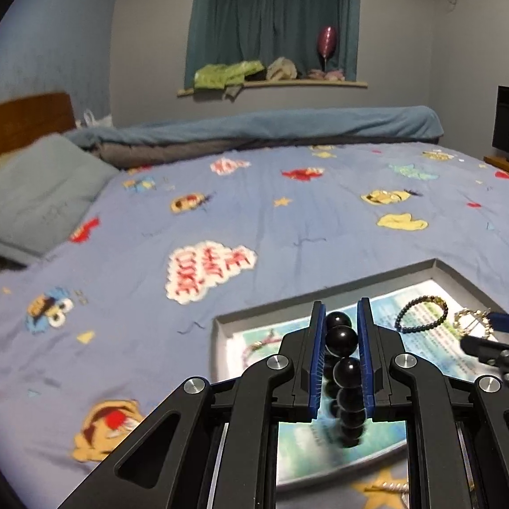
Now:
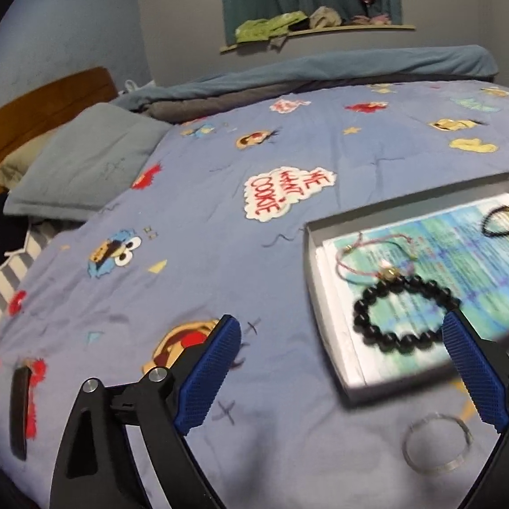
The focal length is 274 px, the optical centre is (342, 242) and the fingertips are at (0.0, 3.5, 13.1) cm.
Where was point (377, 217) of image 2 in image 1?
[289, 311]
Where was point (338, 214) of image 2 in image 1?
[248, 309]
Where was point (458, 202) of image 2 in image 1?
[375, 293]
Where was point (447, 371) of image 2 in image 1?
[345, 475]
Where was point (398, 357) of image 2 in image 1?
[296, 458]
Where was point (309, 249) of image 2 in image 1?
[217, 343]
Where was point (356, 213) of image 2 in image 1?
[267, 308]
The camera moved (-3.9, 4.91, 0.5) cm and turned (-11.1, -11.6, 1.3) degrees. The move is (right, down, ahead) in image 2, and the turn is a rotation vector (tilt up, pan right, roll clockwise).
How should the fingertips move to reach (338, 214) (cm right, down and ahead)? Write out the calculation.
Same point in image 1: (248, 309)
Lens distortion: too large to triangulate
Depth: about 30.3 cm
Right of the camera = (x - centre x) * depth / focal length = (338 - 342) * 30.3 / 274 = -0.4 cm
Down from the camera = (y - centre y) * depth / focal length = (214 - 242) * 30.3 / 274 = -3.1 cm
From the fingertips = (right, down, depth) - fingertips = (-0.4, -3.1, 30.3) - (0.0, 3.5, 13.1) = (-0.4, -6.6, 17.2) cm
Between the fingers? no
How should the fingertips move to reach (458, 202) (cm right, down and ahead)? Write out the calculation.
Same point in image 1: (375, 293)
Lens distortion: too large to triangulate
Depth: about 32.6 cm
Right of the camera: about 14.9 cm
Down from the camera: about -5.2 cm
From the fingertips = (right, down, depth) - fingertips = (14.9, -5.2, 32.6) - (0.0, 3.5, 13.1) = (14.9, -8.7, 19.5) cm
Between the fingers? no
